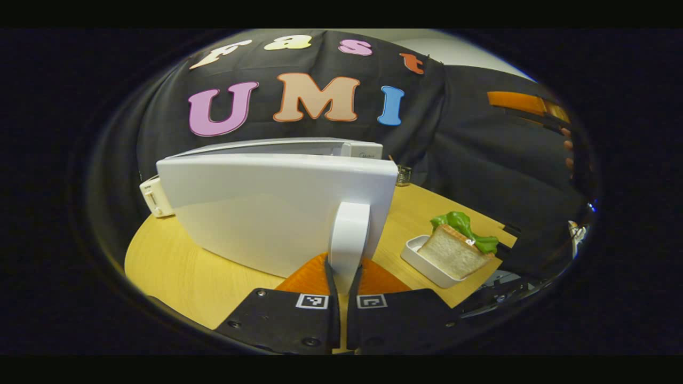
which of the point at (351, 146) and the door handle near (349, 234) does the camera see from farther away The point at (351, 146).
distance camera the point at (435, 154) Approx. 32.2in.
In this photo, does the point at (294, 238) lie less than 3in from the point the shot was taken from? No.
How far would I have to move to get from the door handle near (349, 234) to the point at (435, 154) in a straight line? Approx. 36.3in.
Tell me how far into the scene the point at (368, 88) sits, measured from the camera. Approx. 23.6in.
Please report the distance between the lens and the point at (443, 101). Approx. 26.1in.
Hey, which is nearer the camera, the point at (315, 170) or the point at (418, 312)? The point at (418, 312).
